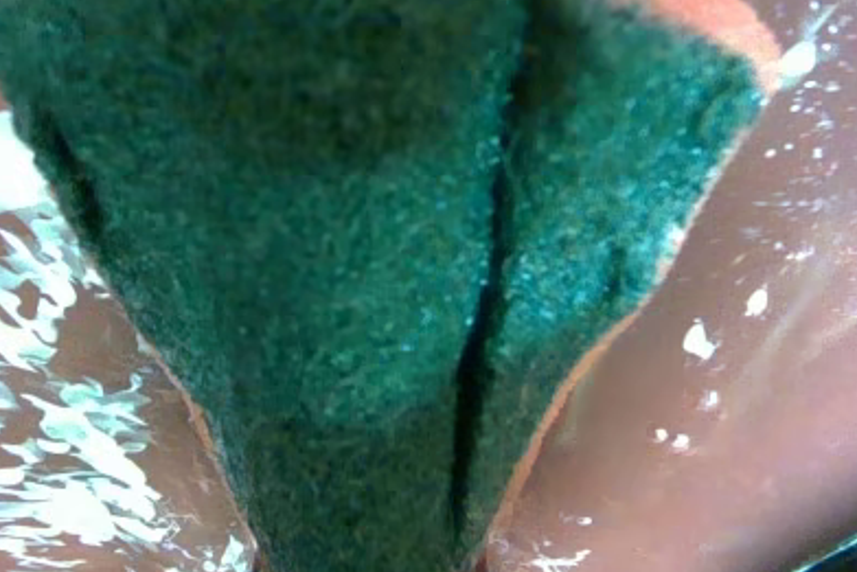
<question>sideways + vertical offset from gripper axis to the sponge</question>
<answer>0.2 centimetres to the right; 6.0 centimetres up.</answer>
